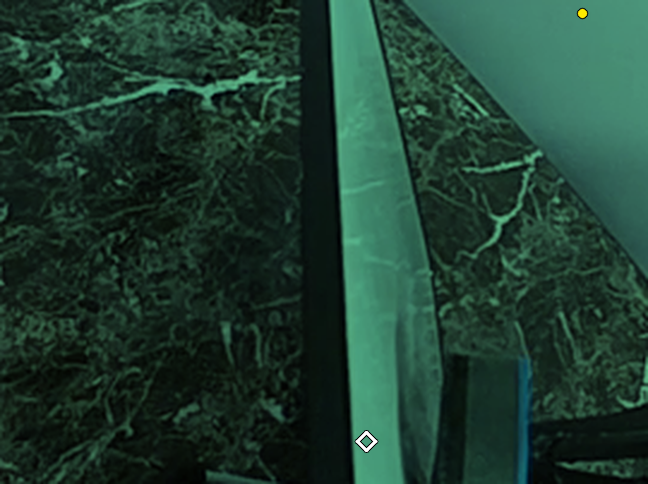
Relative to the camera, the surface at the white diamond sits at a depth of 11.2 cm.
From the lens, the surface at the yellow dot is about 69.5 cm away.
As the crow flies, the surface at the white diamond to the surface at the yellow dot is 66.6 cm.
